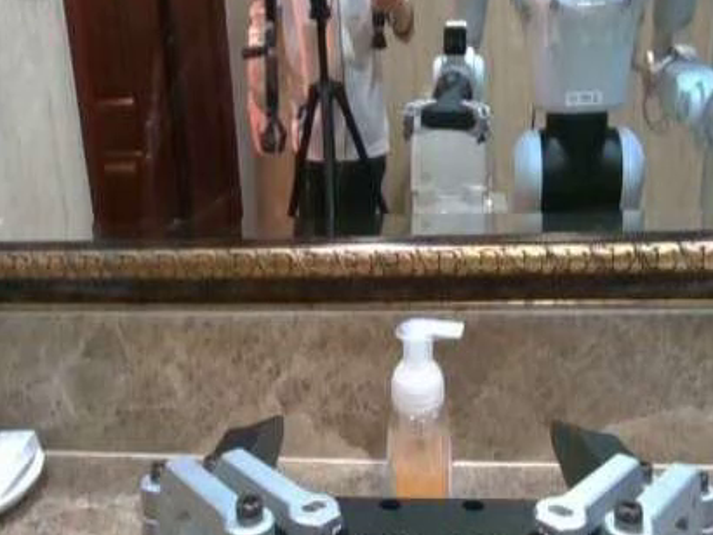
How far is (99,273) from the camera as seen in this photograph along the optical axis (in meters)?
0.55

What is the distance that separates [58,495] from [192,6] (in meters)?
1.45

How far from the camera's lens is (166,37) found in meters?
1.78

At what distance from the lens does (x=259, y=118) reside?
155.0 cm

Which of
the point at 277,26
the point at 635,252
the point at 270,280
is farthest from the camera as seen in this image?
the point at 277,26

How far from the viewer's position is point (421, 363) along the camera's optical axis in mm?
431

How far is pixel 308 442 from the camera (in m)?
0.58

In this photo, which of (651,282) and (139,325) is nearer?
(651,282)

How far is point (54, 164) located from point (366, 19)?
87.1 centimetres

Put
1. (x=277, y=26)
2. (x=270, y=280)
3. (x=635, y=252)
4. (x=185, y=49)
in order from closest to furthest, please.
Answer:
1. (x=635, y=252)
2. (x=270, y=280)
3. (x=277, y=26)
4. (x=185, y=49)

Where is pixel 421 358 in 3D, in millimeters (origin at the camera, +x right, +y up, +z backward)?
(49, -52, -430)

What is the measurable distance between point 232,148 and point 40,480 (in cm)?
136.6

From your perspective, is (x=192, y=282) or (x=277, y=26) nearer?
(x=192, y=282)

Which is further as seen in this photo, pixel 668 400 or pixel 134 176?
pixel 134 176

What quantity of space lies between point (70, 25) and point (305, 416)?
0.83m

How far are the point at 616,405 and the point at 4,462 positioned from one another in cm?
58.0

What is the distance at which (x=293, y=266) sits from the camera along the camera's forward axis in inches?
20.65

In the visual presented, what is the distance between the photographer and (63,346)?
0.59m

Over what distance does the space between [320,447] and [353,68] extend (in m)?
1.20

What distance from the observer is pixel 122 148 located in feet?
5.91

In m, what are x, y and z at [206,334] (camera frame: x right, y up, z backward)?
(-0.147, -0.049, -0.563)

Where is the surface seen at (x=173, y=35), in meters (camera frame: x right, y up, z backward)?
(-0.570, 0.543, -1.781)

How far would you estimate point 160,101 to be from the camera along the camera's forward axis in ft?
5.90
